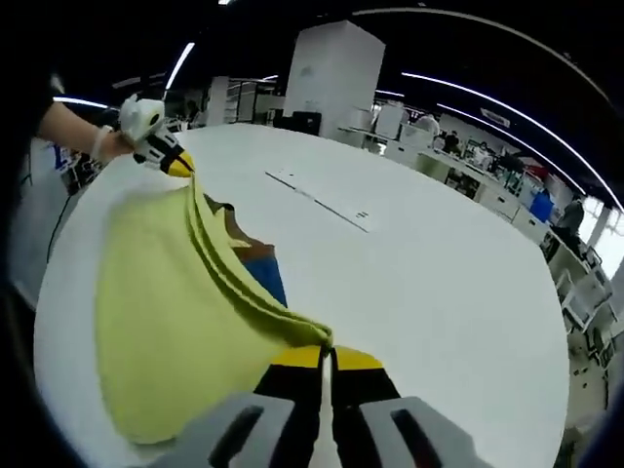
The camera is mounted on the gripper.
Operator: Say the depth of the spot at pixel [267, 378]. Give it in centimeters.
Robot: 7.0 cm.
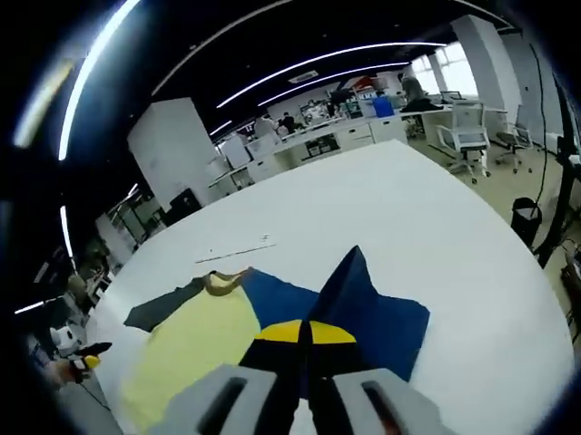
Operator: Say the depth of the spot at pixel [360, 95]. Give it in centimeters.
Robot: 427.5 cm.
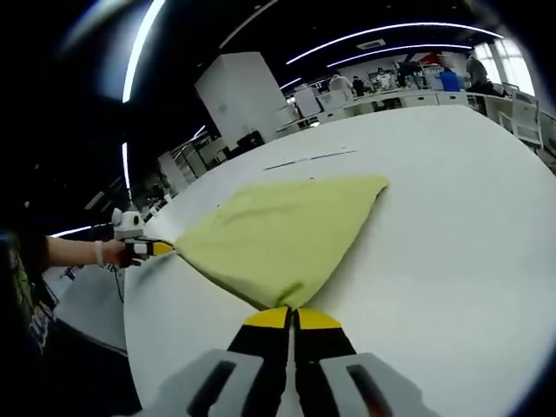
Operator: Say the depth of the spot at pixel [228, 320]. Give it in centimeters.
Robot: 14.1 cm.
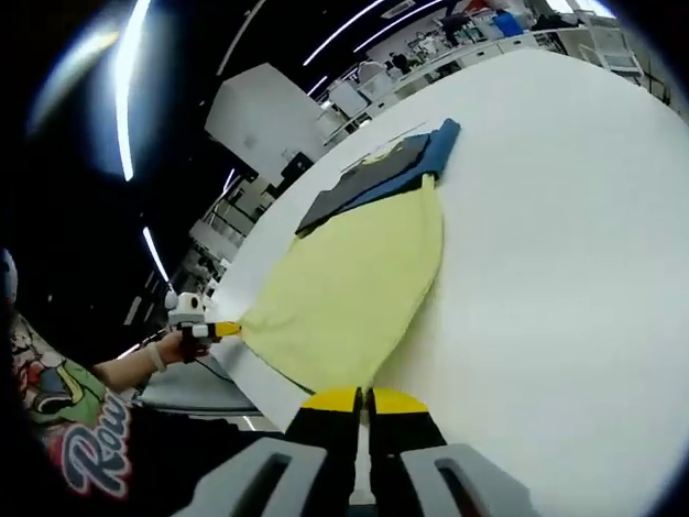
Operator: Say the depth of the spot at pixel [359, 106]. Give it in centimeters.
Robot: 207.1 cm.
